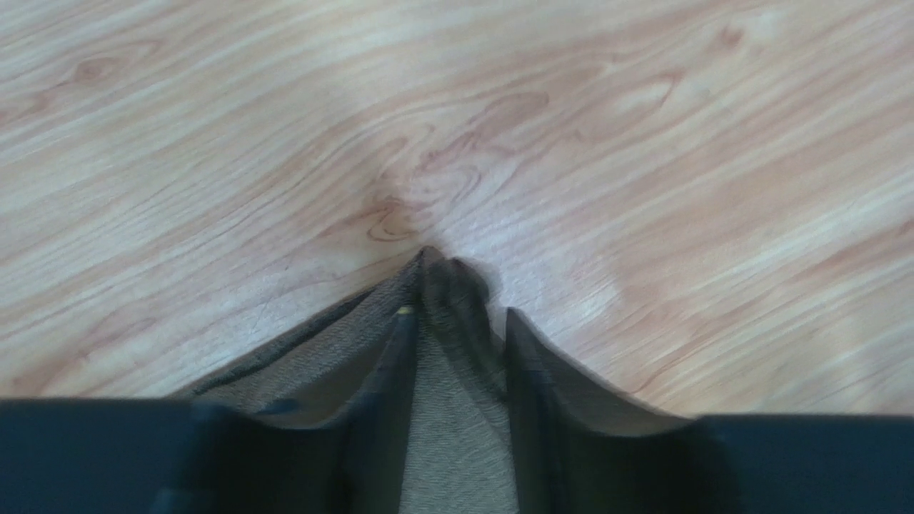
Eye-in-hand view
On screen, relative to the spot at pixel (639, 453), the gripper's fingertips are higher.
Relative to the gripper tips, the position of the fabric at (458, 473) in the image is lower.
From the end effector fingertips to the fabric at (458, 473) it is 8 centimeters.
